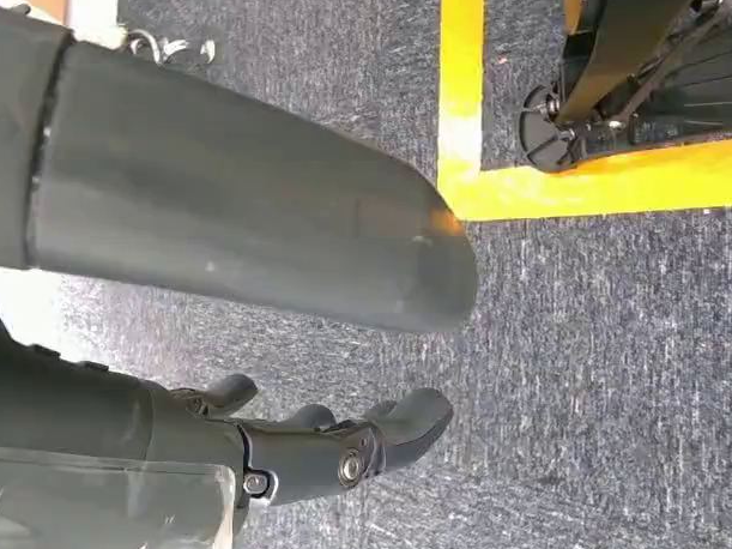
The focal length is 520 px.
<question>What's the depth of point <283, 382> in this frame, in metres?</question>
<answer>Approximately 0.879 m.</answer>
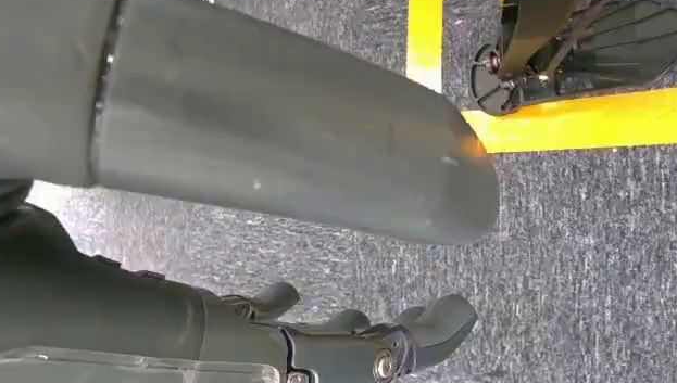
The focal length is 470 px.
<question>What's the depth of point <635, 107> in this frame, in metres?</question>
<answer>Approximately 0.525 m.</answer>
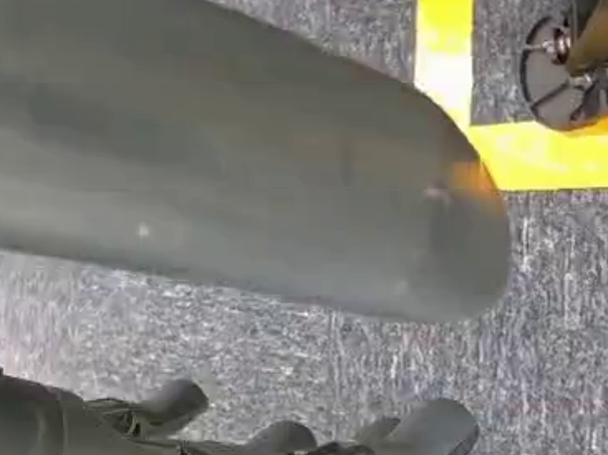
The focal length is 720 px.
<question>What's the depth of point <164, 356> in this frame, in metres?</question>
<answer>Approximately 0.934 m.</answer>
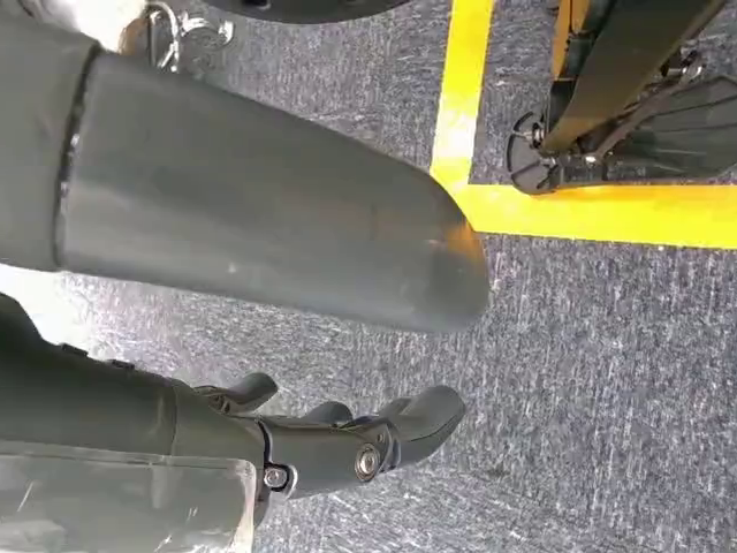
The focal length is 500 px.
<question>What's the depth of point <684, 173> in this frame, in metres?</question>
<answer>Approximately 0.519 m.</answer>
